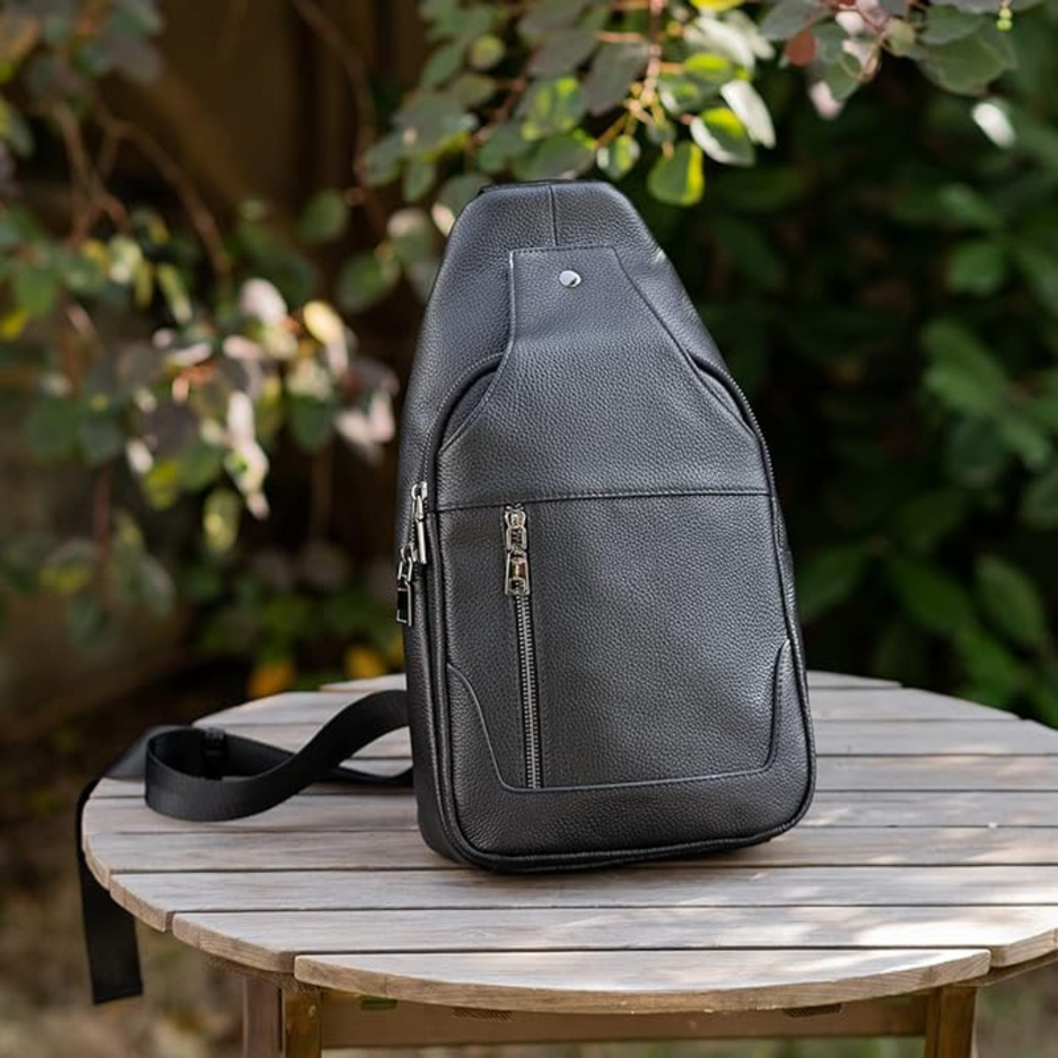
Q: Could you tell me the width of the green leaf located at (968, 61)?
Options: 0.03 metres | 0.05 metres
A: 0.03 metres
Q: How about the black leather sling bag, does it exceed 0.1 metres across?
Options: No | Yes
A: Yes
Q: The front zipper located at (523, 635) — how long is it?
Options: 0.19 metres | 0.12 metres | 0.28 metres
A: 0.12 metres
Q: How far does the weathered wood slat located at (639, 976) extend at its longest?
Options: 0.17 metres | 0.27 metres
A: 0.27 metres
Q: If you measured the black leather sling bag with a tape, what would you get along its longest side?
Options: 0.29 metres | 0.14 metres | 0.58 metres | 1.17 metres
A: 0.29 metres
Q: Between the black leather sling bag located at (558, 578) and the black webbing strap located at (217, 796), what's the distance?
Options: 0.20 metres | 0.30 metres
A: 0.20 metres
